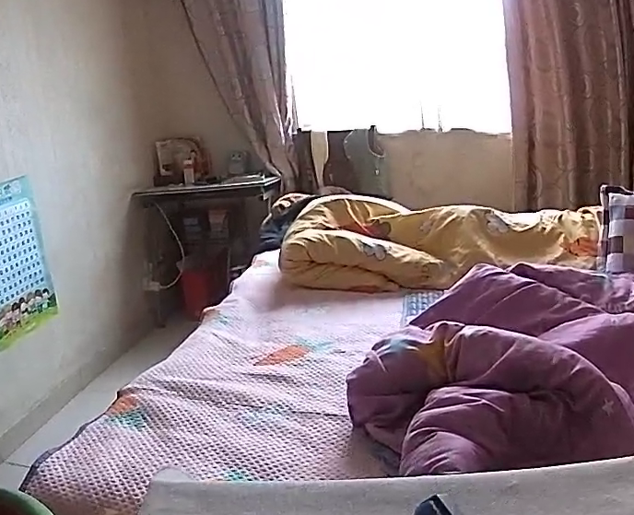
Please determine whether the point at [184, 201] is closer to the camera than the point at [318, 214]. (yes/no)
No.
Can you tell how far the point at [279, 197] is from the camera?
9.7 feet.
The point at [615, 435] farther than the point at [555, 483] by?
1.0 feet.
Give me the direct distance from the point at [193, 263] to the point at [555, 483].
8.9 feet.
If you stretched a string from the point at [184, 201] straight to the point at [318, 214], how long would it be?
3.9 feet.
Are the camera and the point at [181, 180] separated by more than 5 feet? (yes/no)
Yes.
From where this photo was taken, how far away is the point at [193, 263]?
9.8 feet.
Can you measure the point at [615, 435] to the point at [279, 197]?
7.9 feet.
